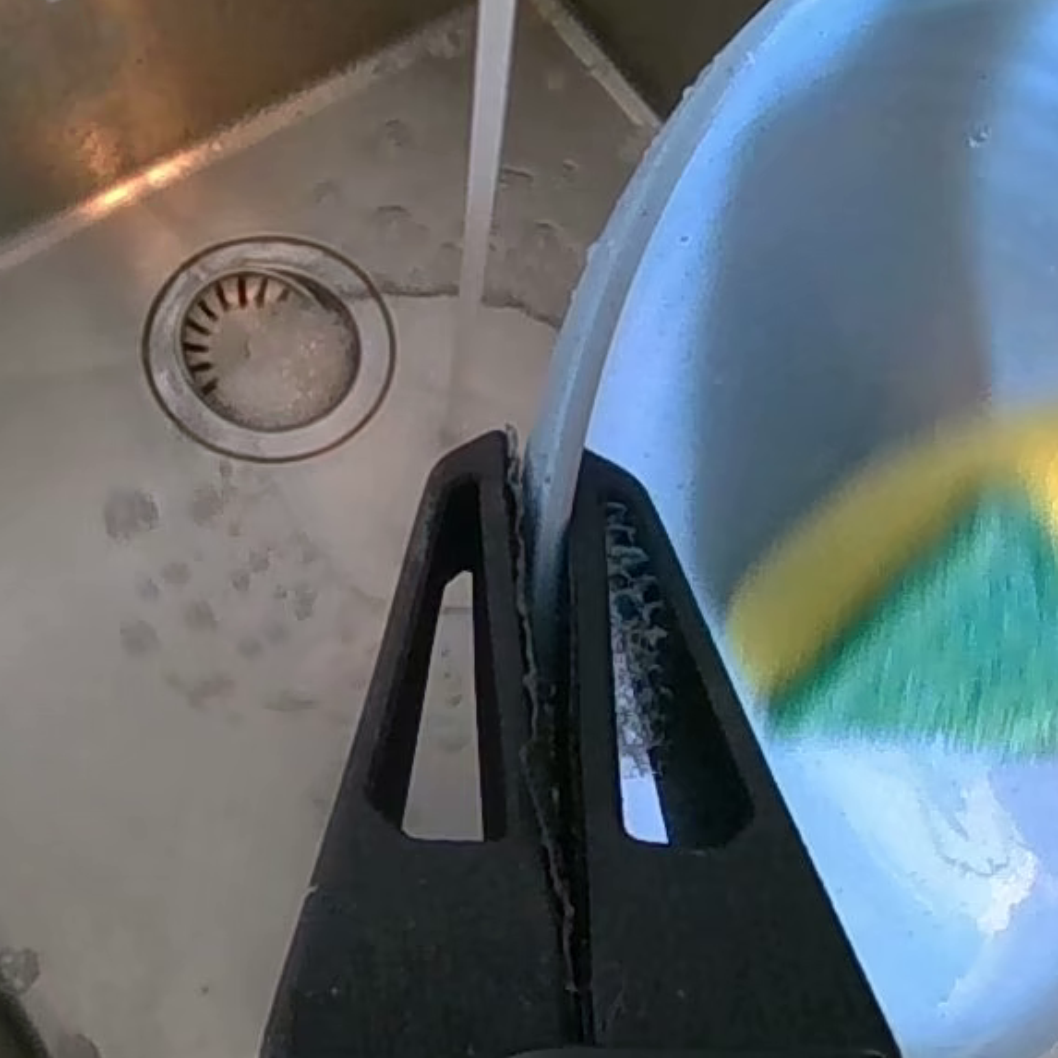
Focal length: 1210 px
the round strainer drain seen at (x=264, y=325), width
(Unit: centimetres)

11.2 centimetres

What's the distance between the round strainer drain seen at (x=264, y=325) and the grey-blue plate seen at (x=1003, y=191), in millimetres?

397 millimetres

